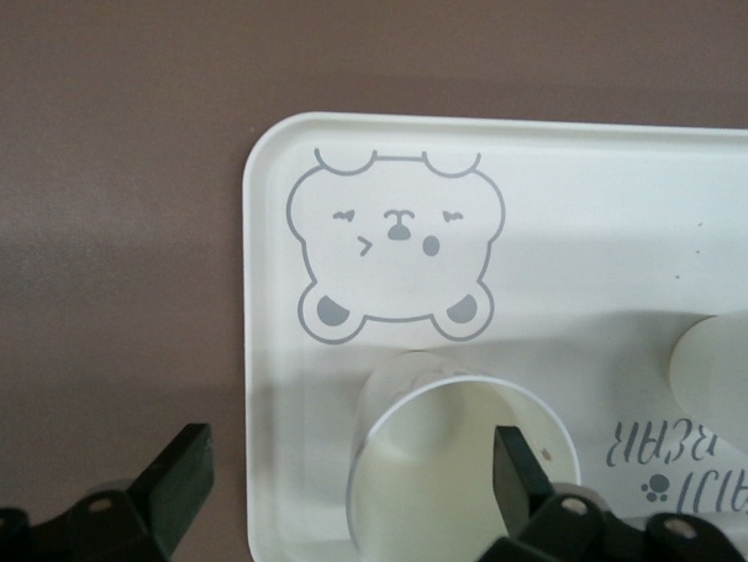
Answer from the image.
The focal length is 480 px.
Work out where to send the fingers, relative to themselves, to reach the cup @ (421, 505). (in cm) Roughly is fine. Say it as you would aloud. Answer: Right three centimetres, then down four centimetres, then forward four centimetres.
